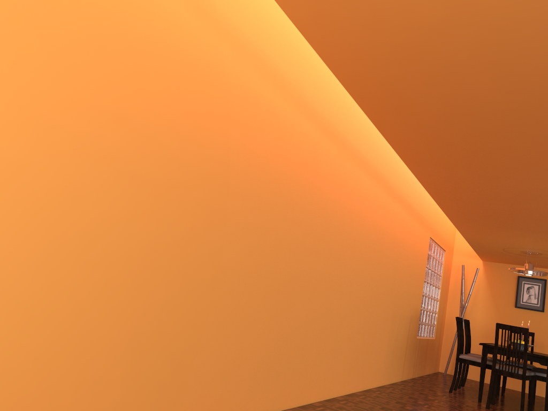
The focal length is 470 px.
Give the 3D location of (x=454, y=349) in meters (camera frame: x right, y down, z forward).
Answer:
(2.66, 2.12, 6.99)

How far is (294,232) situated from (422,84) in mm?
1153

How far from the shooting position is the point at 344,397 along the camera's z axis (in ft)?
12.1

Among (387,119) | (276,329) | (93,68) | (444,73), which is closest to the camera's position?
(93,68)

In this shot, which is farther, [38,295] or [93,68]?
[93,68]

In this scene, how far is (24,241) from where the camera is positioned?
55.8 inches

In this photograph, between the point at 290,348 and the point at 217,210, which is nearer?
the point at 217,210

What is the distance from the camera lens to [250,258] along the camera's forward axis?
8.10ft

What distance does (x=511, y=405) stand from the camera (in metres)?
4.95

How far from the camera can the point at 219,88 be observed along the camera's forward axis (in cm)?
216

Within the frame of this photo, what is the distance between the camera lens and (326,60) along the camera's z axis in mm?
2084

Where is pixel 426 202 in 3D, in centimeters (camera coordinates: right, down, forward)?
(180, -4, 562)

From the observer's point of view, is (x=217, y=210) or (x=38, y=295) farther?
(x=217, y=210)

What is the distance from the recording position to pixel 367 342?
13.6 ft

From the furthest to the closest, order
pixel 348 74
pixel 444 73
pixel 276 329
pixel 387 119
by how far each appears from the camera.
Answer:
pixel 276 329, pixel 387 119, pixel 348 74, pixel 444 73

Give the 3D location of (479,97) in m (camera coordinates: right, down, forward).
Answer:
(0.93, -0.49, 2.15)

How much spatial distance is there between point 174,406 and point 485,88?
1.92 metres

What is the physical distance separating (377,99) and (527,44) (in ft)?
2.55

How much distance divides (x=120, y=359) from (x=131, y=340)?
0.08 m

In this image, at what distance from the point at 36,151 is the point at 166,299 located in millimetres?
812

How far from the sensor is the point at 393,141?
2902mm

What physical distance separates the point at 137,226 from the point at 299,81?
1.45 metres

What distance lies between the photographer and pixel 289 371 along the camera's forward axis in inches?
116
